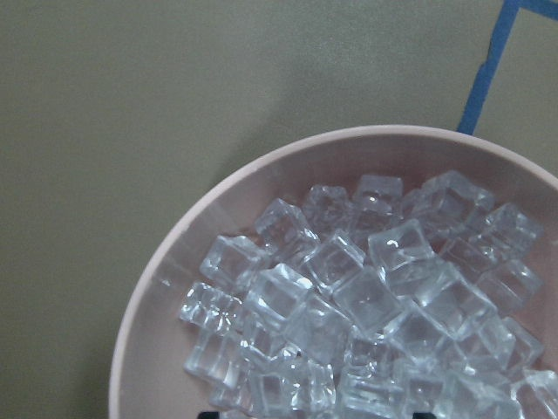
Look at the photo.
Question: Across, is the ice located at <231, 264> bigger than 5 cm?
Answer: Nope.

